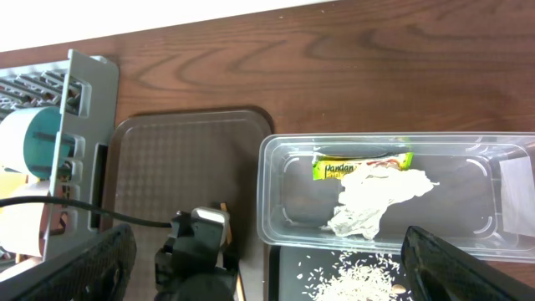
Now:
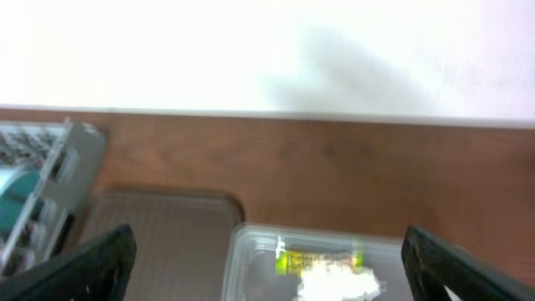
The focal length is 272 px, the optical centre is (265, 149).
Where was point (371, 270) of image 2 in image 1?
[422, 171]
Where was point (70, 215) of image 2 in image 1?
[102, 146]
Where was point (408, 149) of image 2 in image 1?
[472, 19]
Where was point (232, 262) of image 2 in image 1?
[263, 174]
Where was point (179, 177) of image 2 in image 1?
[198, 95]
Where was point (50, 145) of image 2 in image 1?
[62, 80]
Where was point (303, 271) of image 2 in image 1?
[342, 176]
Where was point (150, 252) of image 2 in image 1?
[185, 174]
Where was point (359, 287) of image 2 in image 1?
[408, 190]
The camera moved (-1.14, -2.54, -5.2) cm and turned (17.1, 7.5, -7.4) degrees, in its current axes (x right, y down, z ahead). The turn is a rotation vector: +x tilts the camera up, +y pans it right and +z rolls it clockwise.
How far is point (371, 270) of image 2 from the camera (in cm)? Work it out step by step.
Match in image 1: (422, 171)
Lens distortion: small
Corrected for the turn = (422, 171) rotated by (-17.1, -7.5, 7.4) degrees = (379, 272)
Parallax in x = 379 - 371 = 8 px, too small to triangulate
Depth: about 42.3 cm
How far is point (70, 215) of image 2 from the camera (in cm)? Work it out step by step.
Match in image 1: (102, 146)
Lens distortion: small
Corrected for the turn = (102, 146) rotated by (-17.1, -7.5, 7.4) degrees = (39, 206)
Parallax in x = 39 - 70 = -31 px
Pixels from centre = 39 - 265 = -226 px
Depth = (focal length * move right - pixels from centre * move ahead) / parallax = (272 * (-1.14) - (-226) * (-5.2)) / (-31) = (-310.08 - 1175.2) / (-31) = -1485.28 / (-31) = 47.9 cm
